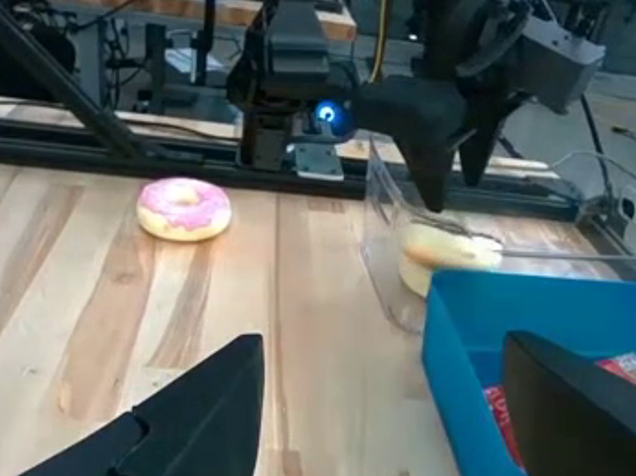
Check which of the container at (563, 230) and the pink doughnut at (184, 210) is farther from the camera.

the container

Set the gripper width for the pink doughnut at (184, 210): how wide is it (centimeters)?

8.1 cm

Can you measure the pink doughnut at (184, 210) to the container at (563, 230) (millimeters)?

418 mm

